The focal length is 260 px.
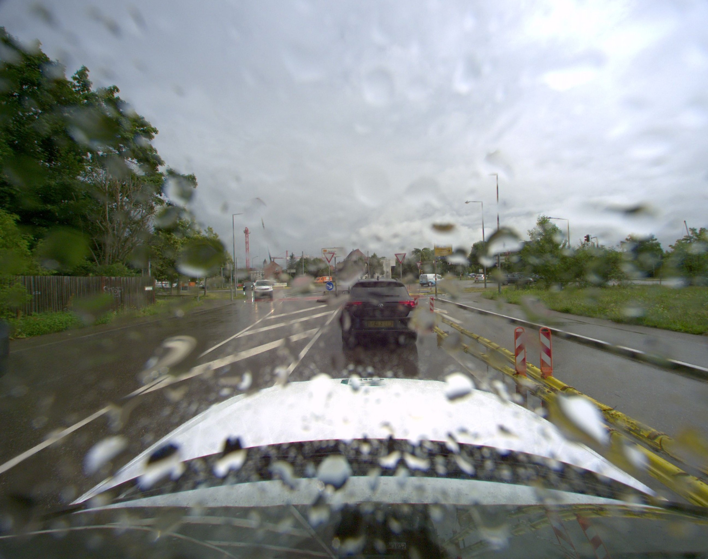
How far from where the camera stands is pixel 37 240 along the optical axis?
1218 cm

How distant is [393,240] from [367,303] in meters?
13.1

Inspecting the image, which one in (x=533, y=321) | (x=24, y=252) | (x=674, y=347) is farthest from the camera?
(x=24, y=252)

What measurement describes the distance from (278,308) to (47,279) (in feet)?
30.2

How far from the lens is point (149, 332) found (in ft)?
47.6

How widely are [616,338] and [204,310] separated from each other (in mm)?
17964

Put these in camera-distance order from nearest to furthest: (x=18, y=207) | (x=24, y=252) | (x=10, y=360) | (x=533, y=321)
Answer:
(x=10, y=360) < (x=533, y=321) < (x=24, y=252) < (x=18, y=207)

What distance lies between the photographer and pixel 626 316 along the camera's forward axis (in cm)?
735

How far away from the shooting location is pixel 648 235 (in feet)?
222

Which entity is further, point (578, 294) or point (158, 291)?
point (158, 291)

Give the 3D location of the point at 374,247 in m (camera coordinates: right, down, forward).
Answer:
(1.05, -2.07, 18.46)

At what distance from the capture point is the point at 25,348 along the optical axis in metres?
4.11

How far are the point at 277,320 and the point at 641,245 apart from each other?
96118 mm

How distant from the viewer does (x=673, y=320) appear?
657 centimetres

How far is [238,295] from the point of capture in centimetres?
3276

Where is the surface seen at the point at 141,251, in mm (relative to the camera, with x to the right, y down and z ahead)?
(-11774, -1396, 14323)

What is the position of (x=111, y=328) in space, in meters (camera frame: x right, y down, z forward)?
(-9.24, 1.87, 9.88)

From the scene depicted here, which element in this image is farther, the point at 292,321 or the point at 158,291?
the point at 158,291

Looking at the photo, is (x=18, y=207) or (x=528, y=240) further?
(x=528, y=240)

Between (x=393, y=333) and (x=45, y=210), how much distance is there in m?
17.1

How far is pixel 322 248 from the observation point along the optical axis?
22.4m

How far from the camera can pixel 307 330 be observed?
7992 millimetres

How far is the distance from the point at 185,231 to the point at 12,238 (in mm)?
11560
